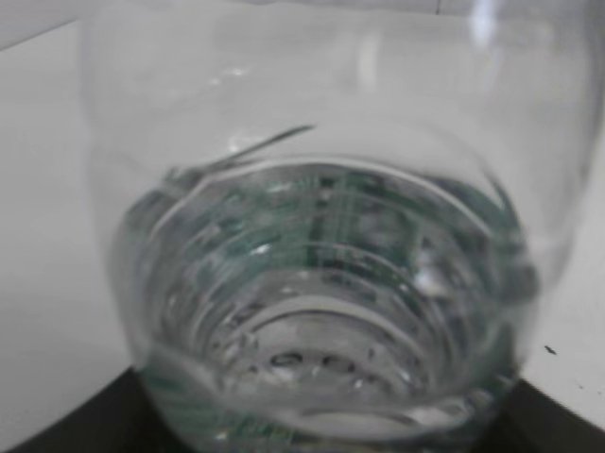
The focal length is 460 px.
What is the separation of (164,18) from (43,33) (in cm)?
10.8

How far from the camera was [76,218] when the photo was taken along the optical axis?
0.698 ft

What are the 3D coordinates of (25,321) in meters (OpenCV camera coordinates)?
(-0.097, 0.039, 0.165)

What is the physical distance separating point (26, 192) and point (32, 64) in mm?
173

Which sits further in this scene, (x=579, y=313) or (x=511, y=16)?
(x=511, y=16)

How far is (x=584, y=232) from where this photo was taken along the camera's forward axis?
0.214m

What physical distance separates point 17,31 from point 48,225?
27.9 cm

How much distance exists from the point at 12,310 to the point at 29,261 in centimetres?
2.5

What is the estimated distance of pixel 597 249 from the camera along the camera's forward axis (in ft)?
0.669

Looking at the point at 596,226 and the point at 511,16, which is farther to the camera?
the point at 511,16

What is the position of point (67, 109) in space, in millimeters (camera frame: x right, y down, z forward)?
(-149, -65, 297)

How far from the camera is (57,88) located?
31.9 cm

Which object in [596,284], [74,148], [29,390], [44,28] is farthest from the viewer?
[44,28]

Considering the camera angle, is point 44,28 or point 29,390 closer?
point 29,390

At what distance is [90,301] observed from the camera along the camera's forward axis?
0.572ft

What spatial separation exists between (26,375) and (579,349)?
0.183m

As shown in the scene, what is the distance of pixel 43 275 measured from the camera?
0.184 meters

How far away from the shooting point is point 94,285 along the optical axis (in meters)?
0.181

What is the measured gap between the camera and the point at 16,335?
0.160 meters

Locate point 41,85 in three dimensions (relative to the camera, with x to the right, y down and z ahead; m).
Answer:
(-0.178, -0.086, 0.320)

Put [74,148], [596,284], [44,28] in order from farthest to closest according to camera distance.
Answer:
[44,28] > [74,148] > [596,284]

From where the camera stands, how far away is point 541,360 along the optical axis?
15.7 cm

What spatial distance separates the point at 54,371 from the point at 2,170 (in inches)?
5.34
